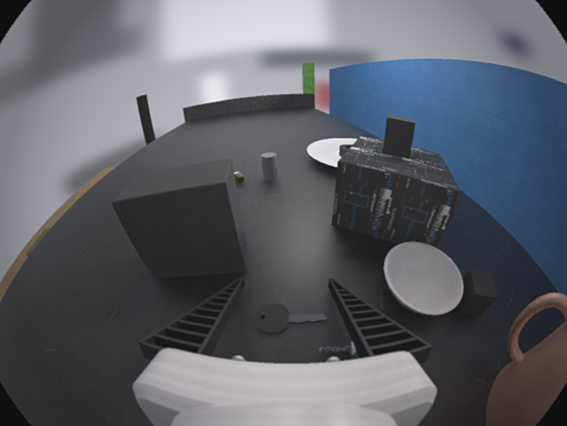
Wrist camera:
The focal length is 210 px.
Estimate how far from the lens the block at 399,136 is.
A. 123 mm
B. 199 mm
C. 47 mm
D. 76 mm
B
In this picture, how far from the camera is the box at 393,193?
A. 183 mm
B. 394 mm
A
If you measured from the camera, would the cylinder at 269,166 or the cube at 477,293 be closer?
A. the cylinder
B. the cube
B
camera to the key at 282,319 distance pls
A. 146 mm
B. 492 mm
C. 268 mm
A
How much distance separates the camera from the surface at 354,149?
A. 230 mm
B. 381 mm
A
